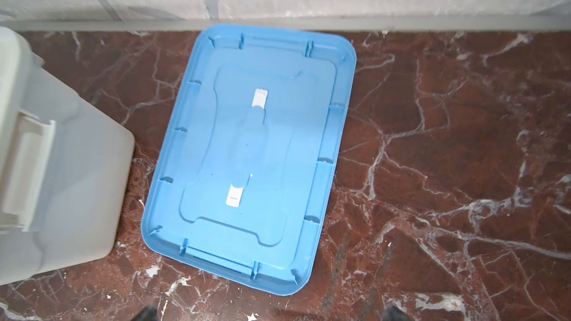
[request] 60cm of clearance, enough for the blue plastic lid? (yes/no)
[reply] Yes.
